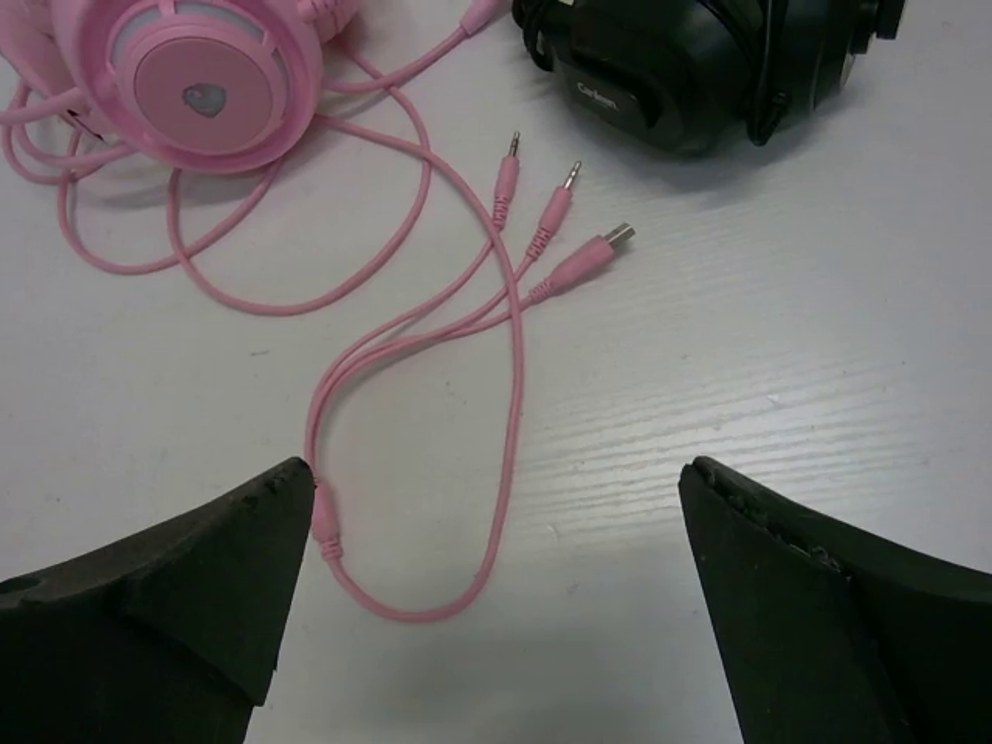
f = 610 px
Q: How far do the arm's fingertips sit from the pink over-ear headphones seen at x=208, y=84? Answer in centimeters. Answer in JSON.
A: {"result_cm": 21.8}
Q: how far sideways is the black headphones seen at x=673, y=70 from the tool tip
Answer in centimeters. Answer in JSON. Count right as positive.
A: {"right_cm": 6.2}
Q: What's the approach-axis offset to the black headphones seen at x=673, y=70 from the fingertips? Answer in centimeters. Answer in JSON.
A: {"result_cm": 13.8}
